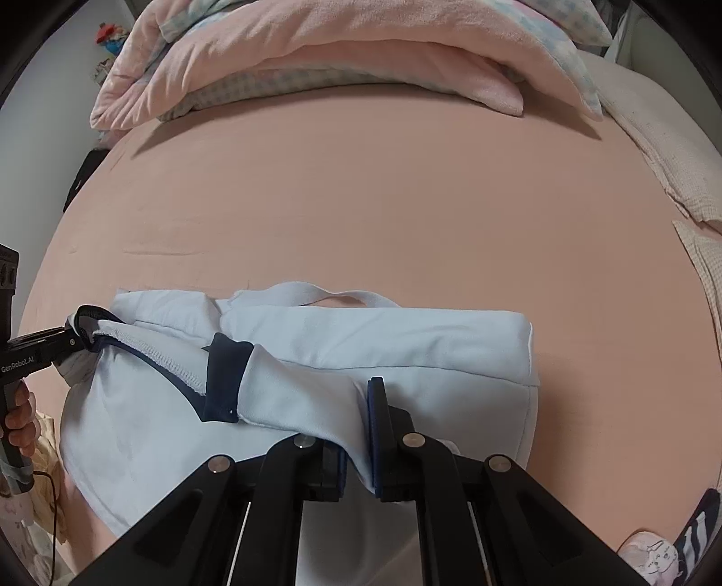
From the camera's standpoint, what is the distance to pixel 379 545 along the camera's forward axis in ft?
0.331

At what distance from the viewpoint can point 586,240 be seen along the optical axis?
0.515ft

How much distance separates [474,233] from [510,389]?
110 millimetres

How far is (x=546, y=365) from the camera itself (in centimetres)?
13.3

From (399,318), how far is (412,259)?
5.1cm

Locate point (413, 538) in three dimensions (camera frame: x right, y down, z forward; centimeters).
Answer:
(2.6, 10.9, 10.0)

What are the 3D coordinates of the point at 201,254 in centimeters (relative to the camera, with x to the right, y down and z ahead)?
(-14.3, -5.3, 21.7)

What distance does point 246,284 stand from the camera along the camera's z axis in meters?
0.192

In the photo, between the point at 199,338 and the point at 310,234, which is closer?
the point at 199,338

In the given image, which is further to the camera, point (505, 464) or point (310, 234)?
point (310, 234)

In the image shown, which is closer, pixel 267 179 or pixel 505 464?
pixel 505 464

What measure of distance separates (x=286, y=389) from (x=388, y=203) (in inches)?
6.27

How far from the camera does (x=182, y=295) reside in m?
0.190

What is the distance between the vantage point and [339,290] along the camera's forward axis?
0.576 ft

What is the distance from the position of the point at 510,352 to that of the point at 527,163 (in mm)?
195

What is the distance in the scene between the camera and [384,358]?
5.31 inches

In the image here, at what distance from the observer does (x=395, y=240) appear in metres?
0.183
